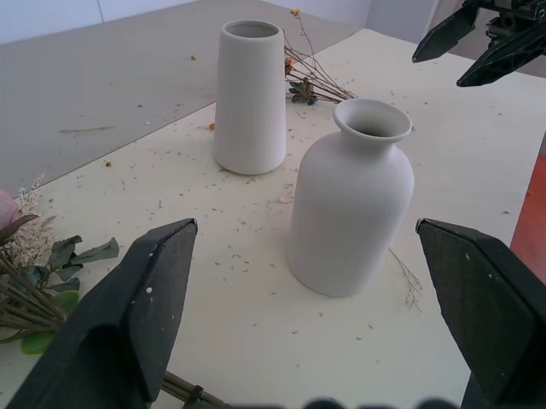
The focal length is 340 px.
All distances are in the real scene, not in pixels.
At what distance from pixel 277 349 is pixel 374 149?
0.147m

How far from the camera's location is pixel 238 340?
233 mm

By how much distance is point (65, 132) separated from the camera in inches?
15.39

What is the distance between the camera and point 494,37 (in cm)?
29.7

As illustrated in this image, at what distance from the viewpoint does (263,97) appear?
0.998 ft

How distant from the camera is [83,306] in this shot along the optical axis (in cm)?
6.1

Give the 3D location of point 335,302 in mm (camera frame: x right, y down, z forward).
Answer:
(48, 74, 259)

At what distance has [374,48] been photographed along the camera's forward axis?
0.682m

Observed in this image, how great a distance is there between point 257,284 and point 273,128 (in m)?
0.153

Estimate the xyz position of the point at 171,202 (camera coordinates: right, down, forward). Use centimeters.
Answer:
(-9.7, -0.4, 32.3)

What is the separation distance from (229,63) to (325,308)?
0.707 ft

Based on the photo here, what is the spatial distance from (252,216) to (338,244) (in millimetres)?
116

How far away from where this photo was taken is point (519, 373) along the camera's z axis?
6.4 cm

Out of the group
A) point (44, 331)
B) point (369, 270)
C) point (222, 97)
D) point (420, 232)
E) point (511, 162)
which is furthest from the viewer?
point (511, 162)

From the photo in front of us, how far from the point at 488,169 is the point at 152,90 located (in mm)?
453

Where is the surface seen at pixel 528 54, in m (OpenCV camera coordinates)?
(0.198, -0.119, 0.259)

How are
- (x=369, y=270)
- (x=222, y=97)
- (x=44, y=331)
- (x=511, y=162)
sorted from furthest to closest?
(x=511, y=162) → (x=222, y=97) → (x=369, y=270) → (x=44, y=331)

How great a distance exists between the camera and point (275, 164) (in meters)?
0.361

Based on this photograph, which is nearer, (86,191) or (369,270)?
(369,270)

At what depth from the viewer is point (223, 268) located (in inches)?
10.80

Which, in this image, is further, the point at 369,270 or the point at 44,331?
the point at 369,270

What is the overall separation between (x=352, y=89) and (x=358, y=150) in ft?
1.219

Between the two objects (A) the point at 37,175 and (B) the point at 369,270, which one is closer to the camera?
(B) the point at 369,270
